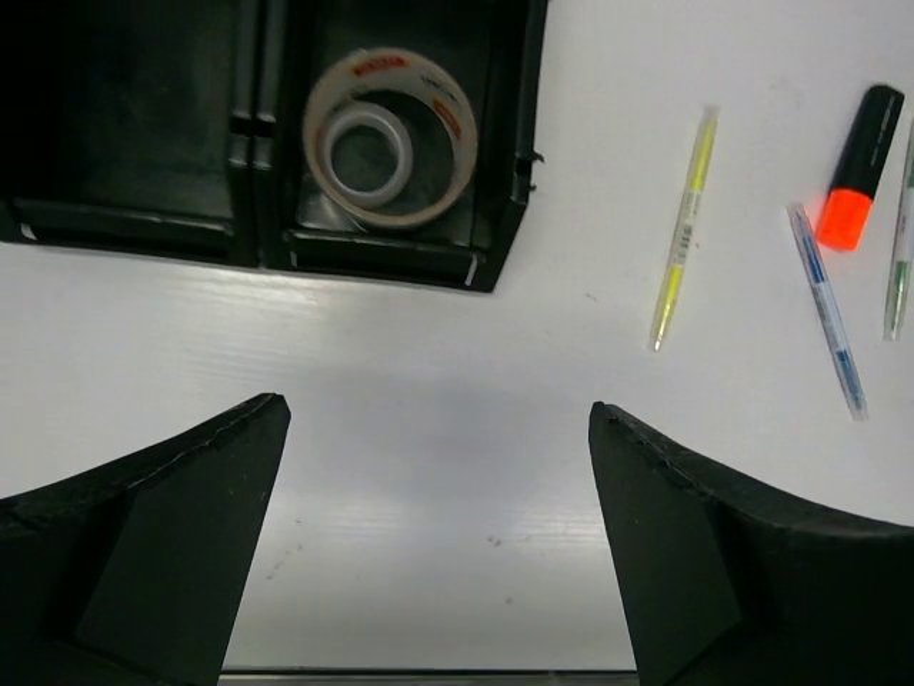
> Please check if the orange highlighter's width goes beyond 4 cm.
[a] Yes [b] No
b
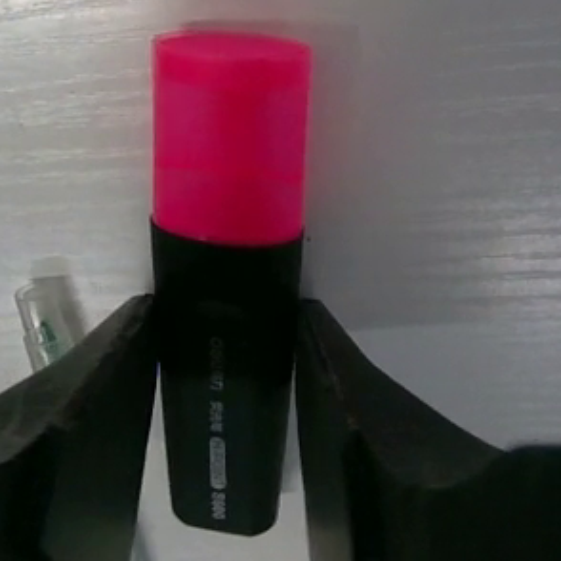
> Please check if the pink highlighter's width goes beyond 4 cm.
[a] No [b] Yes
a
